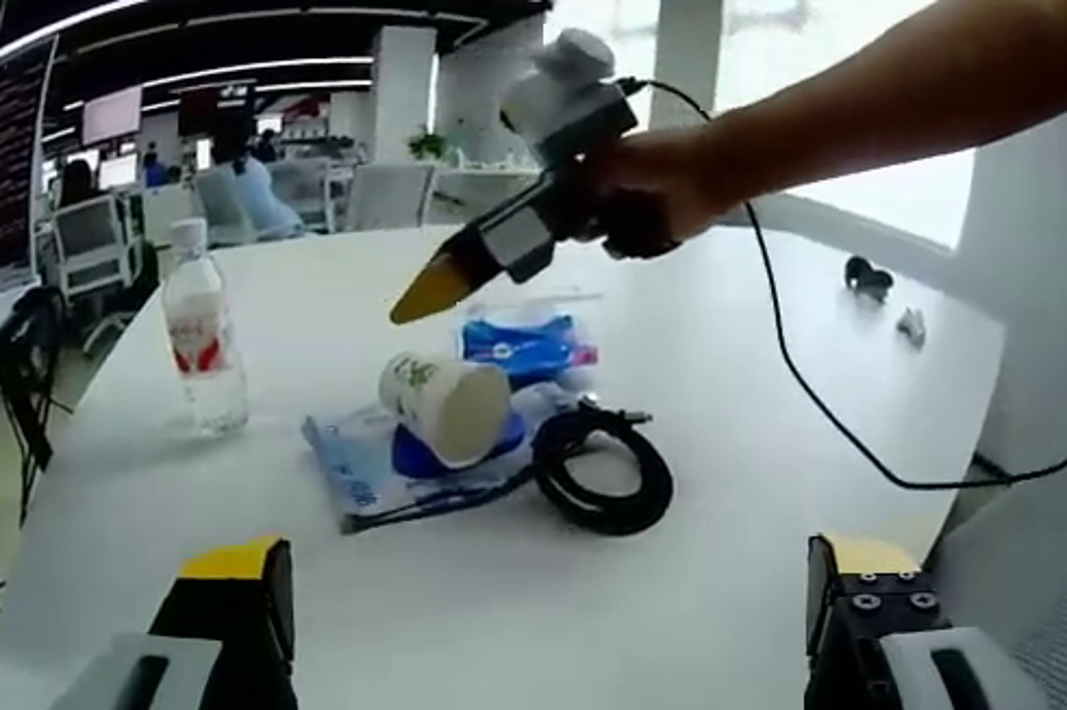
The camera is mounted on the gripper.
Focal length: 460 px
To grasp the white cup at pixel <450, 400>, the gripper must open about 6.6 cm.
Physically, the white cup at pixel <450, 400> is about 9.3 cm in length.
